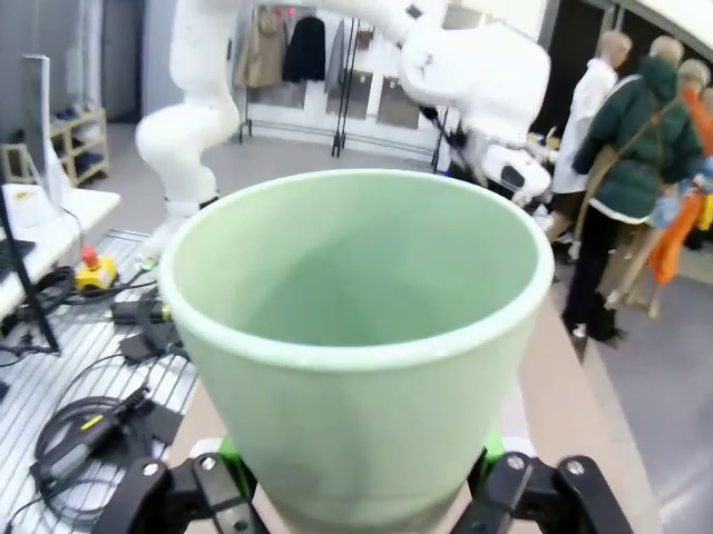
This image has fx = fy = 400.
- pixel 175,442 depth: 409 mm
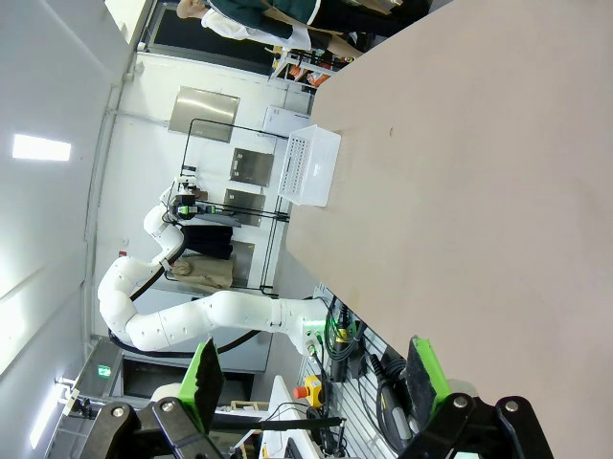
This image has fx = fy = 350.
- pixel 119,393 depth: 3929 mm
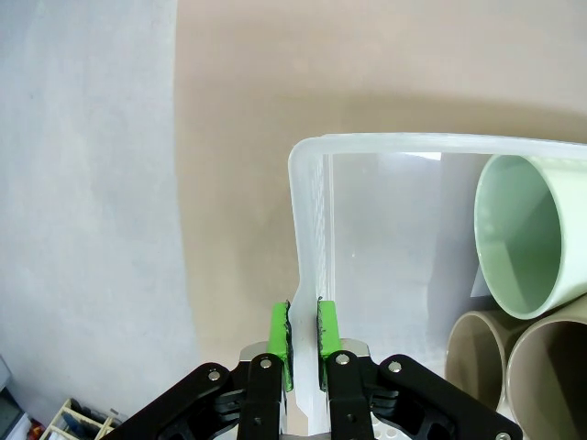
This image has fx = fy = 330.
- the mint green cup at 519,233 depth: 177 mm
